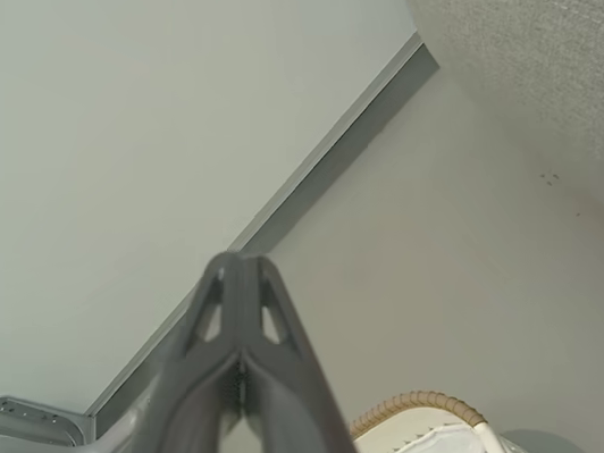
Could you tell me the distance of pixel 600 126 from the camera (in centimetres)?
25.8

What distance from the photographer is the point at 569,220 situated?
569mm

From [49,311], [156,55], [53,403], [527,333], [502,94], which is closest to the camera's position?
[502,94]

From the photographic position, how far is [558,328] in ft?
1.75

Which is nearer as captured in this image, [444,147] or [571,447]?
[571,447]

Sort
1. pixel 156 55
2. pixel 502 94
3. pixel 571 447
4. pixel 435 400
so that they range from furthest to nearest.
pixel 156 55 > pixel 571 447 > pixel 435 400 > pixel 502 94

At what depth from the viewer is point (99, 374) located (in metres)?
0.93

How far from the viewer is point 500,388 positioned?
1.792 ft

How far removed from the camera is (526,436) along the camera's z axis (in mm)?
511

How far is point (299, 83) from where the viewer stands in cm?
72.2

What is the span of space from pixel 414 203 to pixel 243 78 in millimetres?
264

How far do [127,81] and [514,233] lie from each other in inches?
18.28

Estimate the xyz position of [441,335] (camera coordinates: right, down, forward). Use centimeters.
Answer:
(14.3, 11.5, 61.4)

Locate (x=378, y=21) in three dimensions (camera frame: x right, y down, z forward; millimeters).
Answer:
(91, -252, 704)

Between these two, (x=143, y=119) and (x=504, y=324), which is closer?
(x=504, y=324)

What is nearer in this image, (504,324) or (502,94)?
(502,94)

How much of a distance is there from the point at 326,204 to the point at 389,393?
1.024ft

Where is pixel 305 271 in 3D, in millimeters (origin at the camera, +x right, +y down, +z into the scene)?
(3, 67, 821)

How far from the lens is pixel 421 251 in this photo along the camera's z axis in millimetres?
683

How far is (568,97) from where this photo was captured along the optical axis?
27.0 cm

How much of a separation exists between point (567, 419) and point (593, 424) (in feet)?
0.07

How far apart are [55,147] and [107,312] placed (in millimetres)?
301

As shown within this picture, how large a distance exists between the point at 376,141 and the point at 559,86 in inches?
21.98
